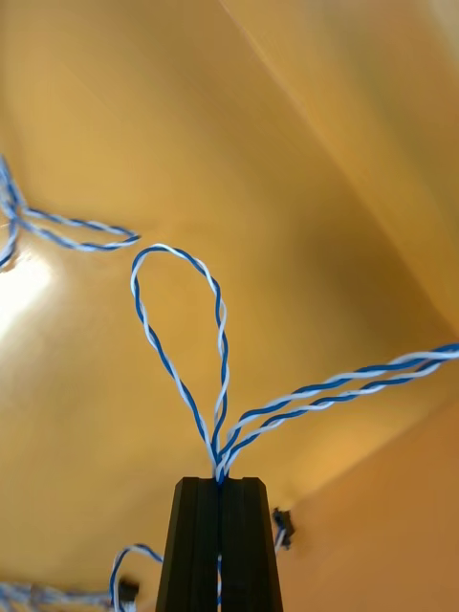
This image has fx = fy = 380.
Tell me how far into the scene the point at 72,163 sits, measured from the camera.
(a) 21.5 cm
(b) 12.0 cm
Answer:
(b) 12.0 cm
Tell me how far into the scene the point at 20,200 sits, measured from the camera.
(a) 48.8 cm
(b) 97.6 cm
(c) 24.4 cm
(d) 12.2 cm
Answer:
(d) 12.2 cm
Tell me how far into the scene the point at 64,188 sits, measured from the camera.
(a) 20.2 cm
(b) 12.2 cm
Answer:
(b) 12.2 cm
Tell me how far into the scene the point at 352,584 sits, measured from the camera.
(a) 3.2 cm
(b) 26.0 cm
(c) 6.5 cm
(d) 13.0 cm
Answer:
(d) 13.0 cm
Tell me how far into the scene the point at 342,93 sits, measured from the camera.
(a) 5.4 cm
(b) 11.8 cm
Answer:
(b) 11.8 cm
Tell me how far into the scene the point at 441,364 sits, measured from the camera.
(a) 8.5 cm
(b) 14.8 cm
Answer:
(b) 14.8 cm
